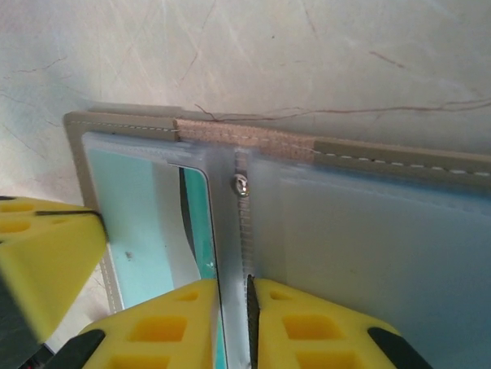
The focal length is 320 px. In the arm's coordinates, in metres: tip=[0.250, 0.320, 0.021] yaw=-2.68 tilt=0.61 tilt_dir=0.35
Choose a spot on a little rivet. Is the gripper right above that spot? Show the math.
Little rivet: at (240, 186)
Where the gripper would land: (233, 295)
Gap right in the picture ≈ 0.000 m
Gap up in the picture ≈ 0.034 m
Picture right, in the arm's axes = (cos(yaw), sin(yaw)) = (cos(-2.68), sin(-2.68)) = (-0.895, -0.445)
Picture up, in the arm's axes = (-sin(yaw), cos(yaw)) = (0.445, -0.895)
Move = gap right × picture right + gap up × picture up = 0.000 × (-0.895, -0.445) + 0.034 × (0.445, -0.895) = (0.015, -0.030) m
New position = tip + move = (0.250, 0.320) + (0.015, -0.030) = (0.265, 0.290) m
Length of the move = √(0.015² + (-0.030)²) = 0.034 m
Lined up (within 0.02 m)? 0.034 ≥ 0.02, so no
